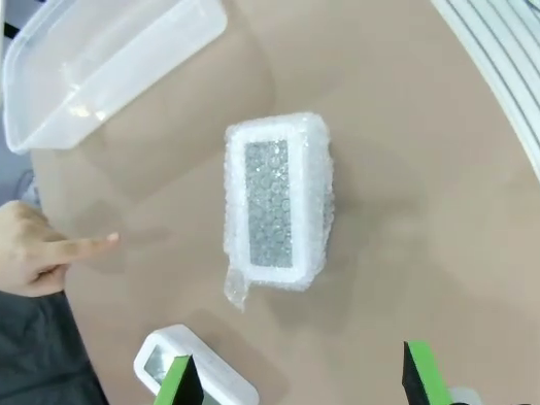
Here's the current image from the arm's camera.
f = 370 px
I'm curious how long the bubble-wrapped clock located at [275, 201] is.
About 147 mm.
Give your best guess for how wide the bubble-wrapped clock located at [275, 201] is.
About 96 mm.
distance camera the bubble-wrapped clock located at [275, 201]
About 313 mm.
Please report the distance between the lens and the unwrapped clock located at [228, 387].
About 363 mm.
